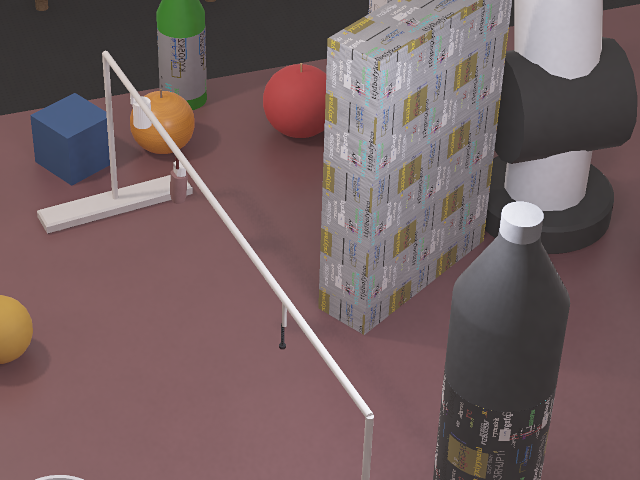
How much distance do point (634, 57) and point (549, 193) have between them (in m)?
0.39

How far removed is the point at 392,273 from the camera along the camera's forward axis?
145.8cm

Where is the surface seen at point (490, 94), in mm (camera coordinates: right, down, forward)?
(160, -137, 1455)

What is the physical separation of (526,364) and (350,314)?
345 mm

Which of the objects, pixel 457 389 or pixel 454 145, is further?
pixel 454 145

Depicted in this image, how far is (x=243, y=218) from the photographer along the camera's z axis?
1.60 m

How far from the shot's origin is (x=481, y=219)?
1.56m

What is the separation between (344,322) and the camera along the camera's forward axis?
1479mm

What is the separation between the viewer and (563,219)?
156.0 cm

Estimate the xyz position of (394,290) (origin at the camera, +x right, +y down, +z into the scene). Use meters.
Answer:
(0.071, 0.048, 1.477)

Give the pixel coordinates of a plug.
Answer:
[178, 184]

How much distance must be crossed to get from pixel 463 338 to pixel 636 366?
0.35 m

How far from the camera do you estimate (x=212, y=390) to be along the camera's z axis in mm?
1405

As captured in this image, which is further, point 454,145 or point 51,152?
point 51,152

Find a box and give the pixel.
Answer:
(407,150)

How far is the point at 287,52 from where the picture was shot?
3365 millimetres

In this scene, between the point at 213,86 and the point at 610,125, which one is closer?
the point at 610,125

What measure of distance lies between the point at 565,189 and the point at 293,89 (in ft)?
1.04

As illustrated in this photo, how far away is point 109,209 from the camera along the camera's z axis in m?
1.59
